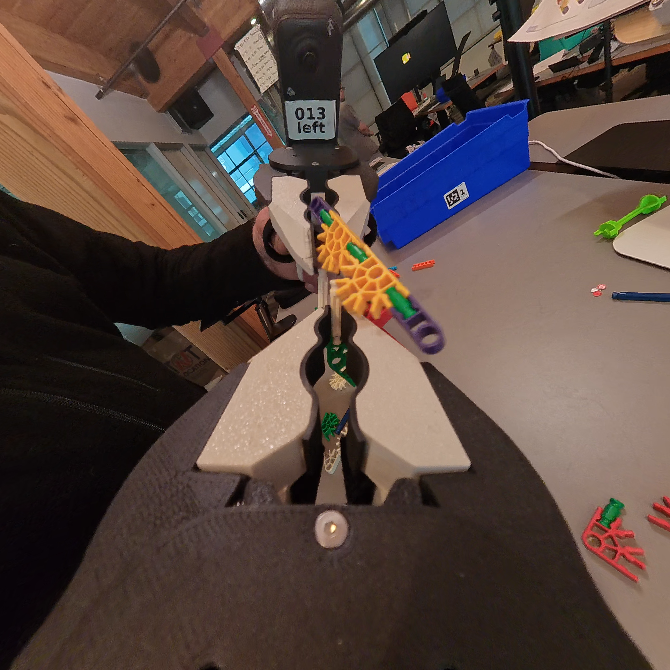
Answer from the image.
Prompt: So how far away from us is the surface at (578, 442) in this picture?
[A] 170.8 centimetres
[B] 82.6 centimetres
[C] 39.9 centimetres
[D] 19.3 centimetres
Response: D

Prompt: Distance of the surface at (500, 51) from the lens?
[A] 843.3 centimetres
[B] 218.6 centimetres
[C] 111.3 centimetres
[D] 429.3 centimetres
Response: D

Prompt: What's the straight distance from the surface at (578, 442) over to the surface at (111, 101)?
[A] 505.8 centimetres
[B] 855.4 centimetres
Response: A

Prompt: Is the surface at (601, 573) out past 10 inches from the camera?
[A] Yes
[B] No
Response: B

